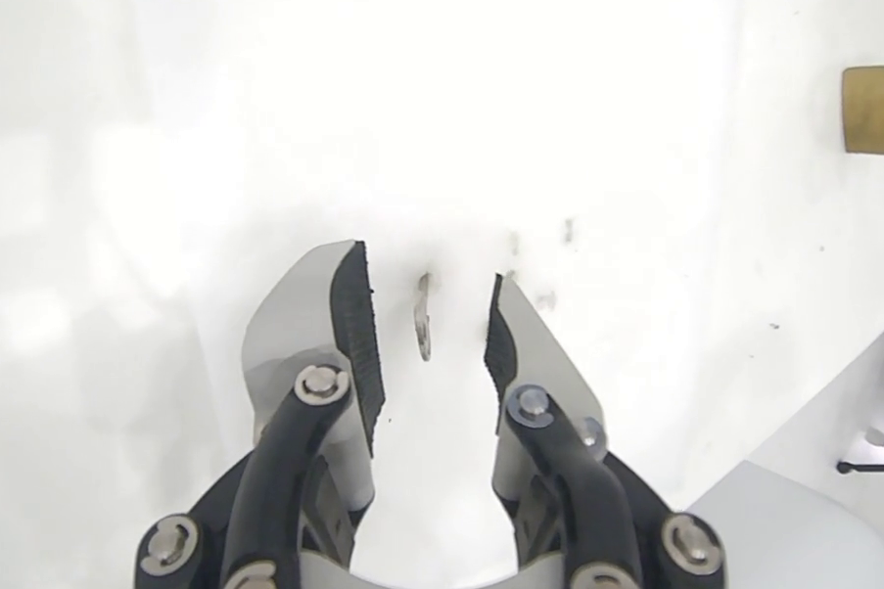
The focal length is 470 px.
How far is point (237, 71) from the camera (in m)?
0.117
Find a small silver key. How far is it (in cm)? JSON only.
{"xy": [424, 333], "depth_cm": 15.6}
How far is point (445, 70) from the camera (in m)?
0.140
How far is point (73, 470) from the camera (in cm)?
12.5
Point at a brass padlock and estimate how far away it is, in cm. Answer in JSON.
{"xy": [877, 108], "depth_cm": 21.8}
